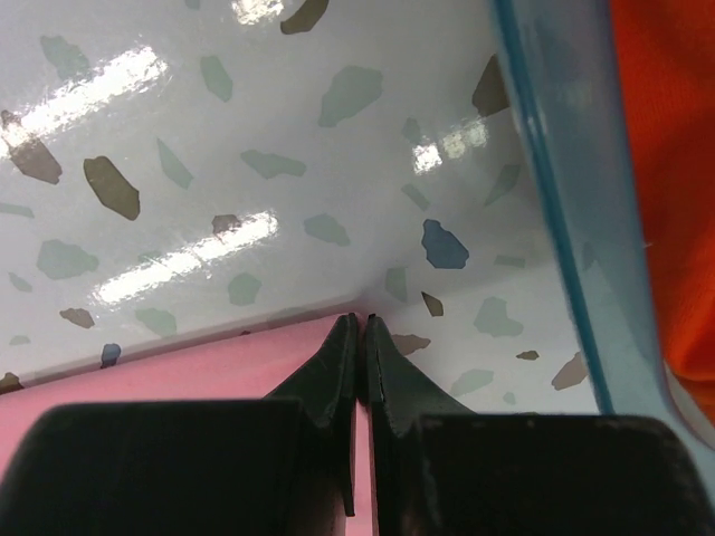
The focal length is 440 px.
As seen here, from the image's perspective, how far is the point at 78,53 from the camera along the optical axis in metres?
0.111

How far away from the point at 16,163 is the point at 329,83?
93 mm

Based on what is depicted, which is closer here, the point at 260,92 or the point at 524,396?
the point at 260,92

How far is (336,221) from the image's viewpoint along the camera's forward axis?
138mm

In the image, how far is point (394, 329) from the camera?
0.532ft

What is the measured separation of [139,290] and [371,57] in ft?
0.349

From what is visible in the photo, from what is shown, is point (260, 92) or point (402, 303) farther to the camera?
point (402, 303)

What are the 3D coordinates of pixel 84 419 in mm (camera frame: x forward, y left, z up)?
(33, 21, -11)

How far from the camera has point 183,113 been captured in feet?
0.392

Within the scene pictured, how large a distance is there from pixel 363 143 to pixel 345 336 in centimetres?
5.5

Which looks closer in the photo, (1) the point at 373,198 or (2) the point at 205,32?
(2) the point at 205,32

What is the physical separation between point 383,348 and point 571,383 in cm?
10.9

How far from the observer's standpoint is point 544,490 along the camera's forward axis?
3.0cm

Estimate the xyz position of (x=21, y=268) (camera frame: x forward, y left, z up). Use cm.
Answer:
(14.3, 11.4, 0.2)

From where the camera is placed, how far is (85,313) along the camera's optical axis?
153 mm

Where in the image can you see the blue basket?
(570, 223)

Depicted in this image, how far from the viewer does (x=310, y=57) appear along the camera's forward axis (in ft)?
0.373

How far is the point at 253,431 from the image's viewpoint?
3.2cm
